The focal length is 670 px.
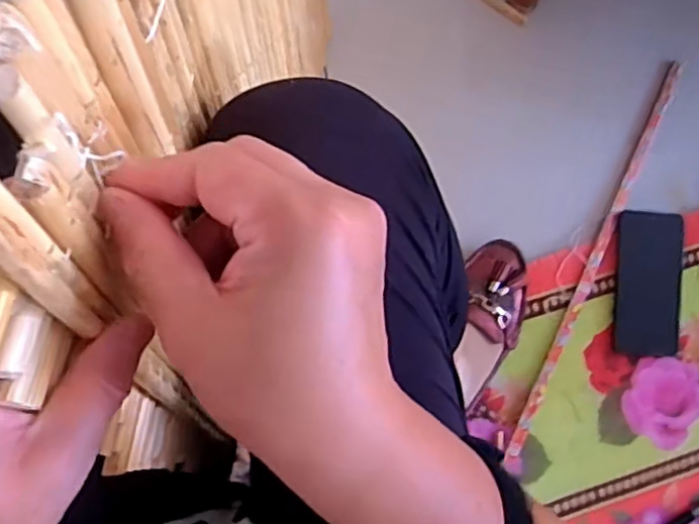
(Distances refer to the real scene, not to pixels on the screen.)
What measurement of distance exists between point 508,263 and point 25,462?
0.553m

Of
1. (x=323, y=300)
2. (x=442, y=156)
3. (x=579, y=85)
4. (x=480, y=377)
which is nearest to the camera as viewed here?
(x=323, y=300)

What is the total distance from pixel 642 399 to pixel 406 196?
1.669 feet

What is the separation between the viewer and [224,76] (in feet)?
1.245

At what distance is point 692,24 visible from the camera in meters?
0.718

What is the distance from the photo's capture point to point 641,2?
72.9 centimetres

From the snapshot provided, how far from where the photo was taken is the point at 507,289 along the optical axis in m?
0.688

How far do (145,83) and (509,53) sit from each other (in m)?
0.643

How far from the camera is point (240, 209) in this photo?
0.197 metres

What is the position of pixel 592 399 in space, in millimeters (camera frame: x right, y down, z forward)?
(265, 149, 705)

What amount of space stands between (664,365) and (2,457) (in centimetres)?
66.4

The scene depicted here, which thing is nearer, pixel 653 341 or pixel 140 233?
pixel 140 233

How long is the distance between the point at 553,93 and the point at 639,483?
44.5cm

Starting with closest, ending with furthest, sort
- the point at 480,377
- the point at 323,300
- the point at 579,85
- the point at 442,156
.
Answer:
the point at 323,300 < the point at 480,377 < the point at 579,85 < the point at 442,156

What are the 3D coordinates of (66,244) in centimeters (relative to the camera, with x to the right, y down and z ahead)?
(-8.1, -0.5, 20.3)

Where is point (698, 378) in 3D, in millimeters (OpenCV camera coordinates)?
(383, 128, 702)

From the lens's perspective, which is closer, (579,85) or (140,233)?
(140,233)

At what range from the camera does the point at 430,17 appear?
85.8 cm

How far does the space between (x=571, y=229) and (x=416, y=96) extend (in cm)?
28.1

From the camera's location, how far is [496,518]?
24.0 cm

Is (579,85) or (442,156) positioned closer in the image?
(579,85)

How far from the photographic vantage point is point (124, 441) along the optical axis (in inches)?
12.04

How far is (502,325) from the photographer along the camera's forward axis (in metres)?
0.675
